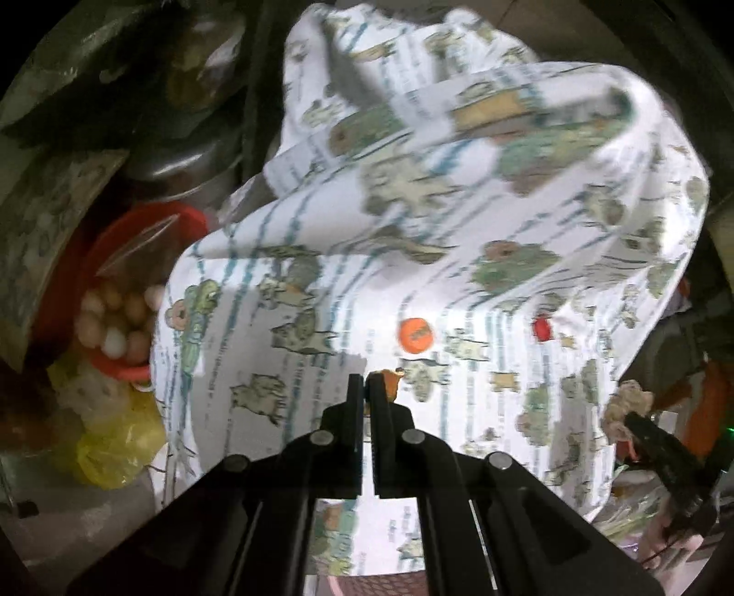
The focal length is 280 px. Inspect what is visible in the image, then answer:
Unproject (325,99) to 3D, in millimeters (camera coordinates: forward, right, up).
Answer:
(235, -41, 221)

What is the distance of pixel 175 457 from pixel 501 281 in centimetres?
30.2

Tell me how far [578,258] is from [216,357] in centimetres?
28.9

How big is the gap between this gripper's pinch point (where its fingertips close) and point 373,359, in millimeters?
96

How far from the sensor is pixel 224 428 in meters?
0.167

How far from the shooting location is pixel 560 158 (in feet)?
0.279

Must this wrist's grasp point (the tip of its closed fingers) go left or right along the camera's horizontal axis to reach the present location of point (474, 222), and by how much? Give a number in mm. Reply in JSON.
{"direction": "right", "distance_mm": 56}

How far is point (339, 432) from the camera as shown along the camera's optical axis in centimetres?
8.3

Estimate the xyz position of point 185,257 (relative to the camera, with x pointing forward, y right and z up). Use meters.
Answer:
(0.174, -0.132, 0.038)

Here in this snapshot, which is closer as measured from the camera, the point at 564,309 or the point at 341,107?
the point at 341,107

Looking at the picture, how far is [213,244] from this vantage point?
0.535 ft

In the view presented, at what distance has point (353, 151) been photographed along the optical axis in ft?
0.625

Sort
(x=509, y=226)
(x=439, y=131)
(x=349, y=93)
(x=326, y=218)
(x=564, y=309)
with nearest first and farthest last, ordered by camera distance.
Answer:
(x=439, y=131) < (x=326, y=218) < (x=509, y=226) < (x=349, y=93) < (x=564, y=309)

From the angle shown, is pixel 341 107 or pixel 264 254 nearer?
pixel 264 254

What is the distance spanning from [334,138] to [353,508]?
28.8cm

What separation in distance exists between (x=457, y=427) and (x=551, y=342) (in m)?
0.193

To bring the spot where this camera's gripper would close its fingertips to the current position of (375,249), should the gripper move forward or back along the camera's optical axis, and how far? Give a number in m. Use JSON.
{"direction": "forward", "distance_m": 0.041}

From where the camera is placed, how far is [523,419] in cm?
25.0

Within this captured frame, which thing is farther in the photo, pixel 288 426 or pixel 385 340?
pixel 385 340

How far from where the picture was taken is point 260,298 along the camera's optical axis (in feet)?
0.665

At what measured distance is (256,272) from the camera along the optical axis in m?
0.197

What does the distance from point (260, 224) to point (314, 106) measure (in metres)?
0.196

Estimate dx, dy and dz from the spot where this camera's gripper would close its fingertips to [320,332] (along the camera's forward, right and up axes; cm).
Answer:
(9.1, -3.4, 1.6)

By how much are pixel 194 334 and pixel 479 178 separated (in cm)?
20.1

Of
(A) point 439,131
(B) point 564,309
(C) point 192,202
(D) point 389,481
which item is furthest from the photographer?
(C) point 192,202

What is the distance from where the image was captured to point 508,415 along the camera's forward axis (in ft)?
0.809

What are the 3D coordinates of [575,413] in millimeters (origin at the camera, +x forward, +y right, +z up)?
(281, 284, -141)
